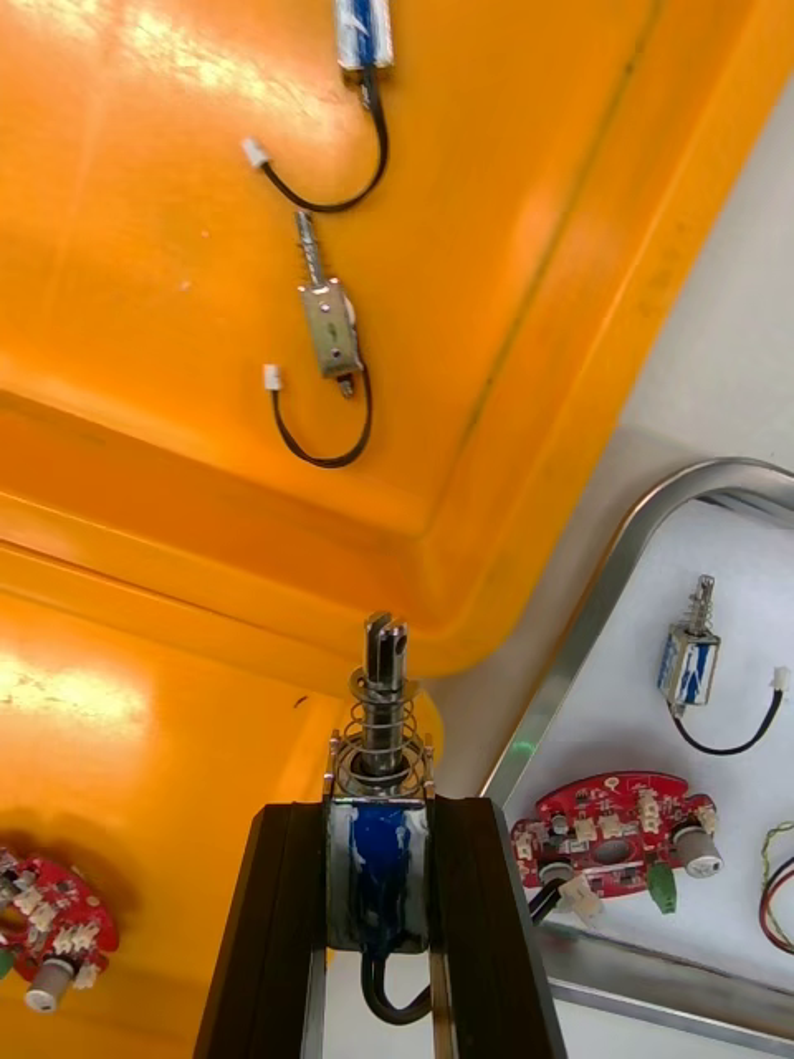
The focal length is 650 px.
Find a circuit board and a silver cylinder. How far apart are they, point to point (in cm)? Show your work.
Circuit board: at (612, 833), depth ≈ 28.2 cm
Silver cylinder: at (45, 995), depth ≈ 29.1 cm
Difference in the image plane ≈ 26.5 cm
Depth difference = 29.1 − 28.2 = 0.9 cm
Straight-line distance = √(difference in the image plane² + depth difference²) = √(26.5² + 0.9²) = 26.5 cm
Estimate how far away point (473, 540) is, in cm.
20.1
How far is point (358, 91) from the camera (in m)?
0.20
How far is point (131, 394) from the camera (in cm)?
23.1
